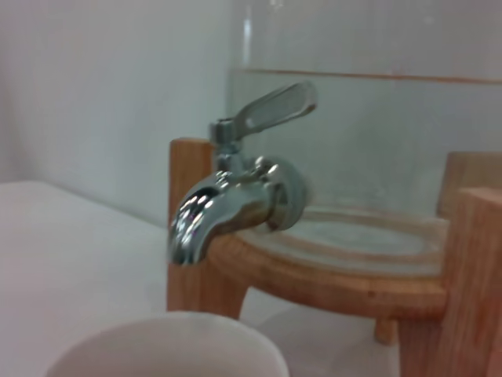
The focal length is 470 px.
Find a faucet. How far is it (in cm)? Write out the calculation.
Pixel: (248, 192)
Edges: (213, 161), (306, 198)
Span in the image = √((306 − 213)² + (198 − 161)²) = 100 px
Physical span ≈ 4.3 cm
Distance from the camera = focal length × physical span / span in the image = 470 × 4.3 / 100 = 20.2 cm
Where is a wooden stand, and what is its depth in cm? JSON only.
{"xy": [447, 314], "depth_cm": 19.0}
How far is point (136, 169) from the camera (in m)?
0.59
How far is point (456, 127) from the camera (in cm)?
19.5
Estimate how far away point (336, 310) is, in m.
0.19
